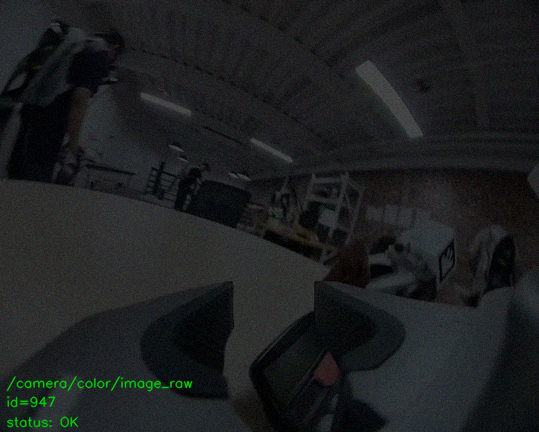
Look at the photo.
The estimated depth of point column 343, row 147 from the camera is 357 centimeters.
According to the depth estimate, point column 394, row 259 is 22 centimeters from the camera.
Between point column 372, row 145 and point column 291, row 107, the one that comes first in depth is point column 372, row 145.
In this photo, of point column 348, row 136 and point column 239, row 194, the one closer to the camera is point column 239, row 194.
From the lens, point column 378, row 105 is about 189 centimeters away.
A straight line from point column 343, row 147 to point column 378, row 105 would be 168 centimeters long.
